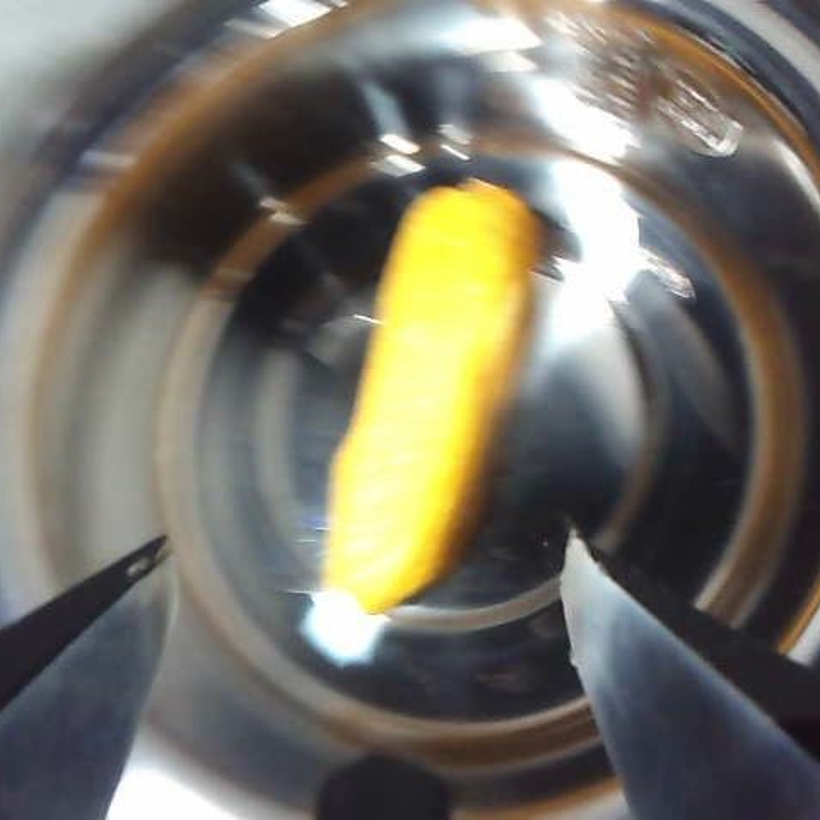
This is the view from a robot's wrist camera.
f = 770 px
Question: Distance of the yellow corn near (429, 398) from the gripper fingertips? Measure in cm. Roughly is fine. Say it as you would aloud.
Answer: eight centimetres

